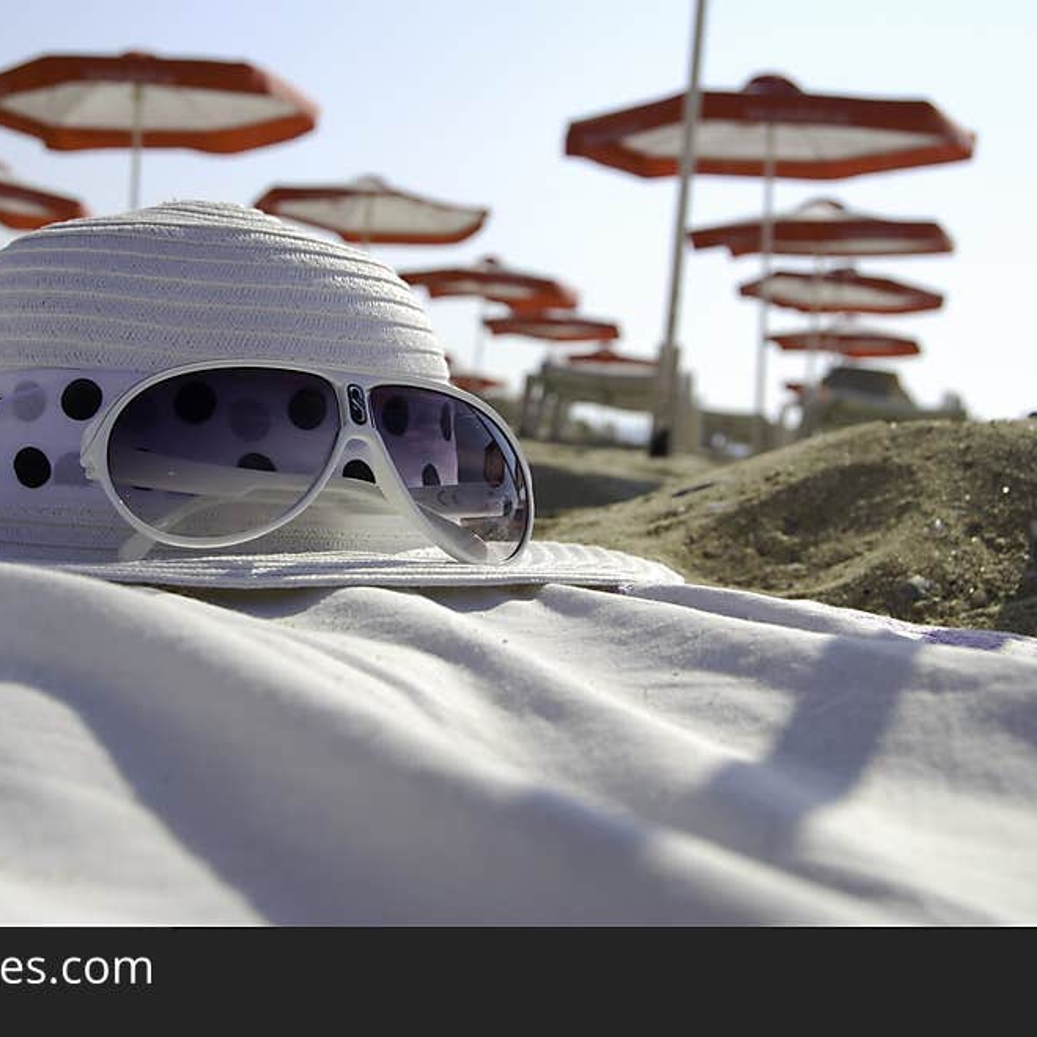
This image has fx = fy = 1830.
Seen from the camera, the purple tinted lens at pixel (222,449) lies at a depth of 0.569 meters.
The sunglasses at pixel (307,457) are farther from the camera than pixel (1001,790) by 0.162 meters.
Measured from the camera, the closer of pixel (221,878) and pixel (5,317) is pixel (221,878).
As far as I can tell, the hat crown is 0.568 meters from the camera.
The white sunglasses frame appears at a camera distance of 0.563 meters.
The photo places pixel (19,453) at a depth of 0.567 meters.
